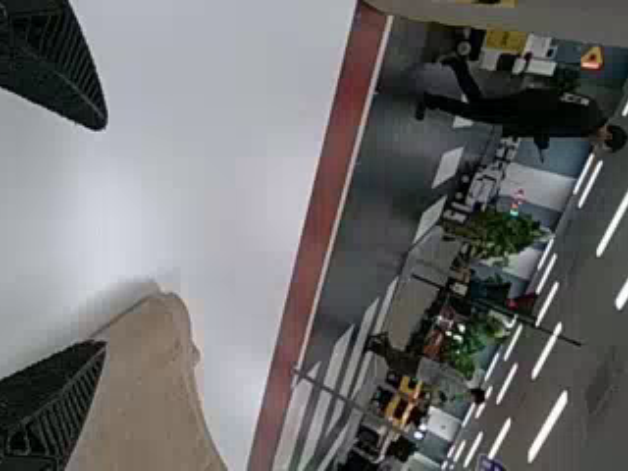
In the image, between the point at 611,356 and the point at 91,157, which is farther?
the point at 611,356

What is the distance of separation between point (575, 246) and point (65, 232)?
11.315 metres

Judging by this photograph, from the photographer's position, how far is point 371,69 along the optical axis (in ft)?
9.804

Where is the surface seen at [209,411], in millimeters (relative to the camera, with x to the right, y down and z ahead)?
(-153, 255, 605)

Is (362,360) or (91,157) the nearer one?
(91,157)

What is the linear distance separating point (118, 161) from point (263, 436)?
4.052 meters

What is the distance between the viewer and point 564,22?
1955 millimetres

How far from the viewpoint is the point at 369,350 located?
6.794 meters

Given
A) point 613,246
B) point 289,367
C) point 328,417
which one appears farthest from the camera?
point 613,246

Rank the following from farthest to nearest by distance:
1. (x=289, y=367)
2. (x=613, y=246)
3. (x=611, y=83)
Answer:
(x=611, y=83) → (x=613, y=246) → (x=289, y=367)

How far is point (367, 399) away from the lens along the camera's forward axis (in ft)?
27.228

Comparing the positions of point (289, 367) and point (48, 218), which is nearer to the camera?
point (48, 218)

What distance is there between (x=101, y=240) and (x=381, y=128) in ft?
11.691

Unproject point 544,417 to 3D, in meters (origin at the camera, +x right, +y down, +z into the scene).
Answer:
(3.453, 2.740, 6.709)

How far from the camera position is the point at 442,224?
8733 mm

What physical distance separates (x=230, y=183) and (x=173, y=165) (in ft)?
0.296

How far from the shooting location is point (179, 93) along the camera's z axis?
341 millimetres

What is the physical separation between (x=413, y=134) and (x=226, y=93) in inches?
177.41

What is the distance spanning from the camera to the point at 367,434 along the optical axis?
838.6 cm

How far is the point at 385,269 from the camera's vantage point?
582.1cm

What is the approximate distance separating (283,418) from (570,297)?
6.684 metres

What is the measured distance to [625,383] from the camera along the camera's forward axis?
456.1 centimetres

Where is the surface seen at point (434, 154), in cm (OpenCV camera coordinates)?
(162.2, -110.8, 593.8)
